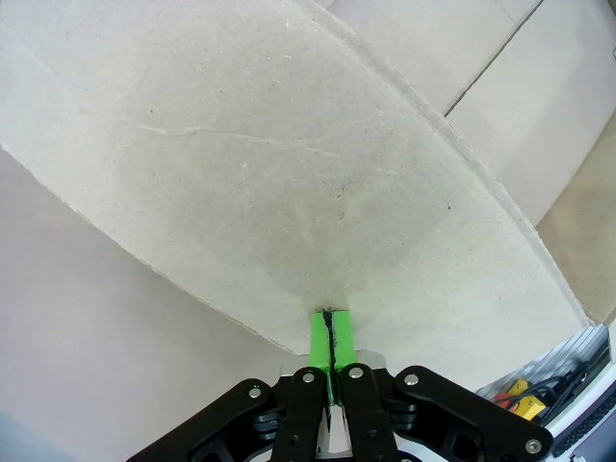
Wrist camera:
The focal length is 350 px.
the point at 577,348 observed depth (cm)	54.5
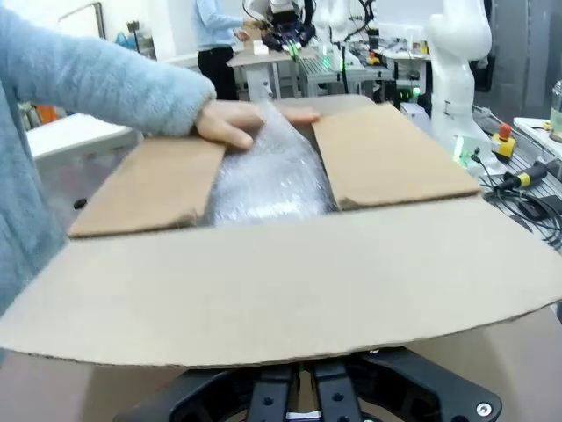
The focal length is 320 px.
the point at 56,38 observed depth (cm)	33.3
